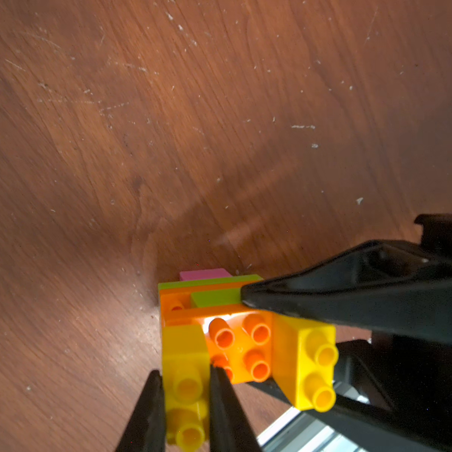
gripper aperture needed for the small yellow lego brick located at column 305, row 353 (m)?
Approx. 0.025 metres.
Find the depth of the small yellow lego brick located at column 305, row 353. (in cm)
Approx. 10.1 centimetres.
